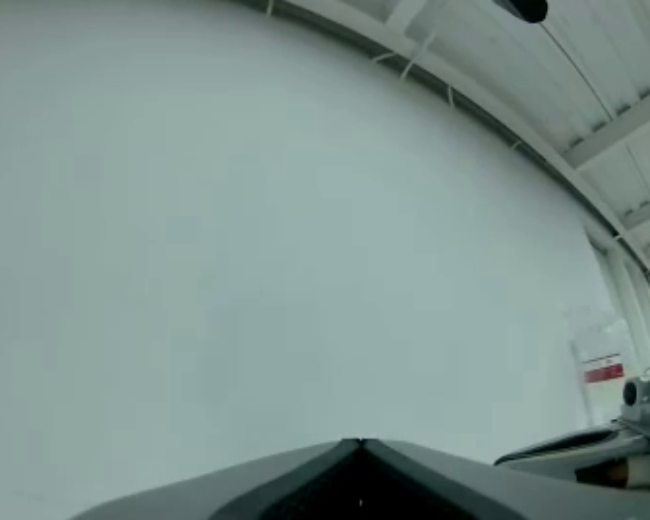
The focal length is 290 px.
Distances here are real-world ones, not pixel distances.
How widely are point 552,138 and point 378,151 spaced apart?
1841 mm

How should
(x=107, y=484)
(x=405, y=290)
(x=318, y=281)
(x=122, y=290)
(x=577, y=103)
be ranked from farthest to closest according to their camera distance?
(x=577, y=103) > (x=405, y=290) > (x=318, y=281) > (x=122, y=290) > (x=107, y=484)

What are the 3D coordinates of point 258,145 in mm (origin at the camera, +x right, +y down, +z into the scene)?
(-174, -298, 749)

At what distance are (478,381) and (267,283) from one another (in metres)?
0.609

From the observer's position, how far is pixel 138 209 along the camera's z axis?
533 mm

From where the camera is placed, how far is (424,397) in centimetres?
59.2

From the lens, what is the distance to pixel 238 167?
68.9cm

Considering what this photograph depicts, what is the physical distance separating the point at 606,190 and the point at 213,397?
3.570 metres

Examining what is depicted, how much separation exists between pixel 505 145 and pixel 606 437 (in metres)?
2.098

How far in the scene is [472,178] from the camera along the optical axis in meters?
1.217

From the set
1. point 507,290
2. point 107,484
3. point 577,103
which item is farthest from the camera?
point 577,103

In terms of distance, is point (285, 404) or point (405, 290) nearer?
point (285, 404)

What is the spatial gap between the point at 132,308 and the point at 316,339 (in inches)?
13.34

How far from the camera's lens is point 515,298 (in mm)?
943

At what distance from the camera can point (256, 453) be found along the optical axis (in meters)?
0.414

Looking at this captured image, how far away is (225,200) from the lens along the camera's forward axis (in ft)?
2.063

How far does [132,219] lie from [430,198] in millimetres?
866

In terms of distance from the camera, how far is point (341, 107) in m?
1.010

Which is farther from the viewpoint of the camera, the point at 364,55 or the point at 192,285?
the point at 364,55

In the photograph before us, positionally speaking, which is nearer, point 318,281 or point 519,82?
point 318,281

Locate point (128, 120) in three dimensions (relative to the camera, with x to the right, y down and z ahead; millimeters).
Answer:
(-462, -339, 614)

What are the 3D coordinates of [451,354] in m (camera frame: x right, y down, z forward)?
(0.328, 0.242, 0.684)

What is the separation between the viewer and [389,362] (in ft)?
1.975
